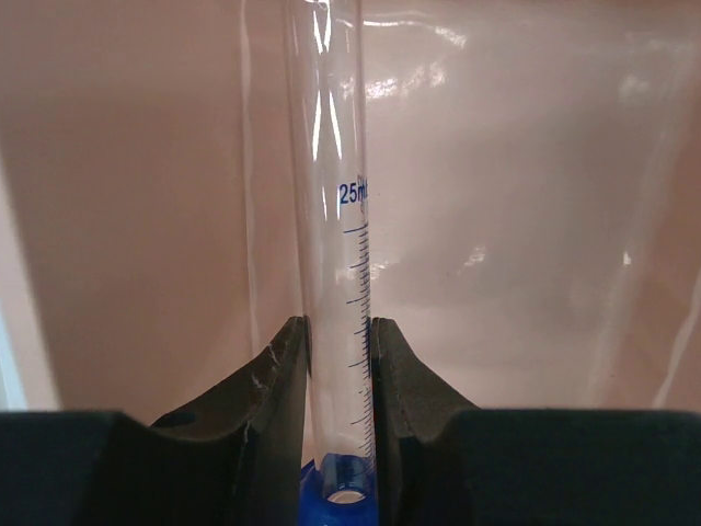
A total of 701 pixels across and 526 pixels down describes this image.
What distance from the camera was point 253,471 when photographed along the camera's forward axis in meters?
0.060

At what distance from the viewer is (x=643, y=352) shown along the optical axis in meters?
0.195

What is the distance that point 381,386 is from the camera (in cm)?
9.5

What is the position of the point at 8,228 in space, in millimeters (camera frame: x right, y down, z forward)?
(-79, -8, 111)

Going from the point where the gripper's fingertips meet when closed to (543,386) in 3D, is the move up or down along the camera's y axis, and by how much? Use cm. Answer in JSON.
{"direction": "down", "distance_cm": 4.4}

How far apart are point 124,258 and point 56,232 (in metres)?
0.026

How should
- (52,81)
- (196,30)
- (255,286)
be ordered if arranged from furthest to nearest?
1. (255,286)
2. (196,30)
3. (52,81)

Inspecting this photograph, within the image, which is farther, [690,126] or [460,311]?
[460,311]

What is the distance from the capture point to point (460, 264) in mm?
233

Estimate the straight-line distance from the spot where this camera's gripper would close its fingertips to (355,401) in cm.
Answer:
2.7

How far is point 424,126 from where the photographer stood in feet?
0.702

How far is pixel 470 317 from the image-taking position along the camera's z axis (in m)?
0.241

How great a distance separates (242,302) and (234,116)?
3.34 inches

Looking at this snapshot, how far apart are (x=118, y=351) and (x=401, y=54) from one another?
0.161 meters

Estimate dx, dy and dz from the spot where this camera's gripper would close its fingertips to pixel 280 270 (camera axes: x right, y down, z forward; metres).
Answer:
(-0.033, -0.017, 0.093)

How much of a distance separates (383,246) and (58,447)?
0.212 metres

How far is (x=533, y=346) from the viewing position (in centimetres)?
23.8

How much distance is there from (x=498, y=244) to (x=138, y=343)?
16.0 cm

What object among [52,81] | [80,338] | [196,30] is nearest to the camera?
[52,81]

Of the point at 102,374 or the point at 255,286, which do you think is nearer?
the point at 102,374

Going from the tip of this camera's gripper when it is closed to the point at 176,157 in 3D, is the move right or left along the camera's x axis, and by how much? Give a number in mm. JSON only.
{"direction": "left", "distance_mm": 57}

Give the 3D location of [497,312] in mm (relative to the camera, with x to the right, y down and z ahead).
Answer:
(75, 25, 237)

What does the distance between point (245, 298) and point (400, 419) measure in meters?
0.167

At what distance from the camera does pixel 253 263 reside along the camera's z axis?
0.227 meters

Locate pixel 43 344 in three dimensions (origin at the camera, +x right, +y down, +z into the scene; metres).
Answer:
(-0.079, 0.021, 0.123)

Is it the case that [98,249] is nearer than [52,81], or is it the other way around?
[52,81]

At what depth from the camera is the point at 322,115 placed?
0.393 feet
